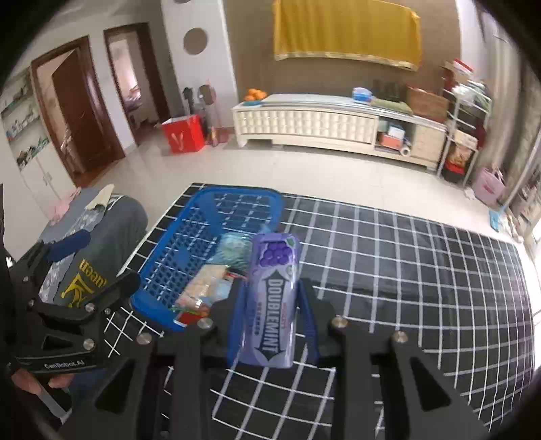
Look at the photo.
- depth diff the surface at 193,110 - the surface at 433,248: 4.3 ft.
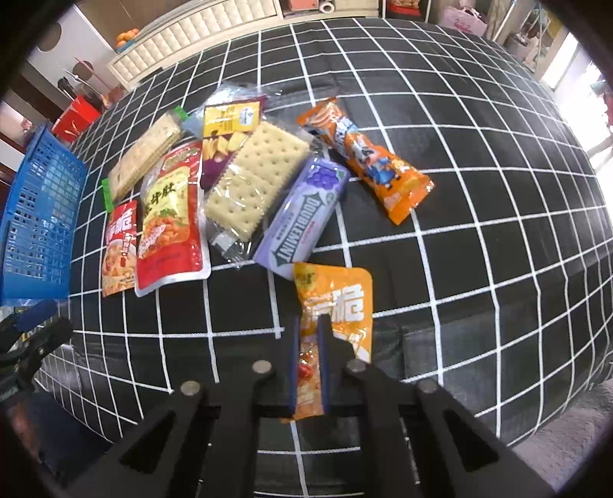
- depth diff the surface at 215,151 - the surface at 489,338: 0.1 ft.
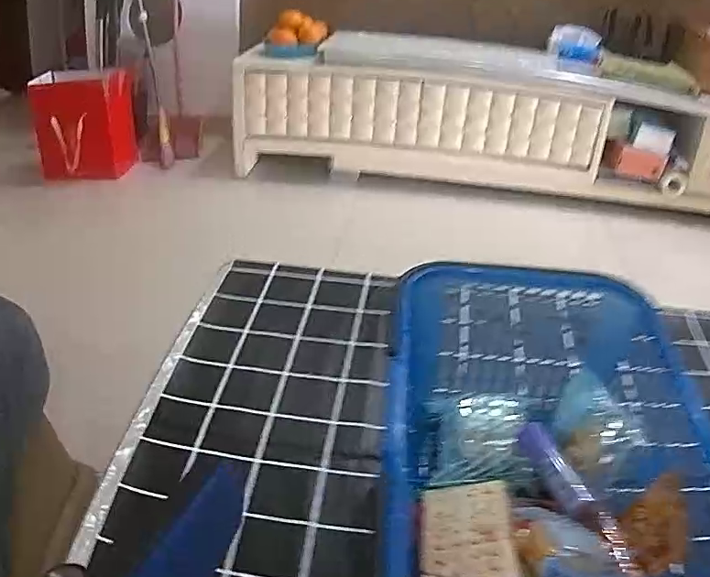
- depth diff the surface at 224,229 - the surface at 609,430: 3.8 ft.
